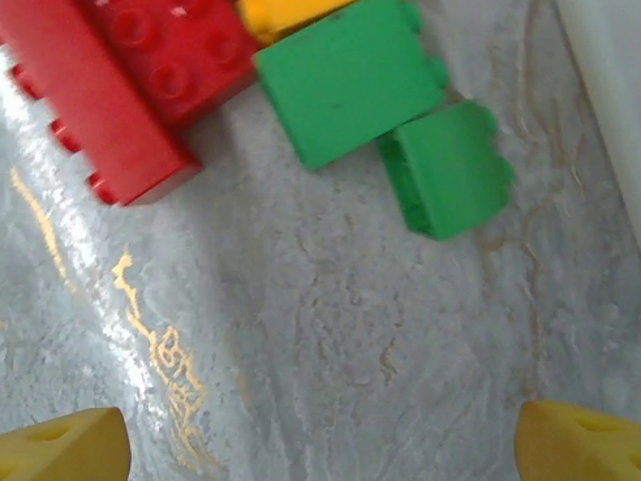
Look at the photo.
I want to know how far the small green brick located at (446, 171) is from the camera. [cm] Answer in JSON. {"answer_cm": 13.1}
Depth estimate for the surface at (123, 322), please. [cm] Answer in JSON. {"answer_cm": 15.8}
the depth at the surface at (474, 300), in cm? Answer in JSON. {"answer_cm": 16.7}
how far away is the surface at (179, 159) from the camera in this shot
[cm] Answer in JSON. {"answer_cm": 12.4}
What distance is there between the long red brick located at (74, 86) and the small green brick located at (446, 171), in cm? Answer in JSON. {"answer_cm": 9.4}
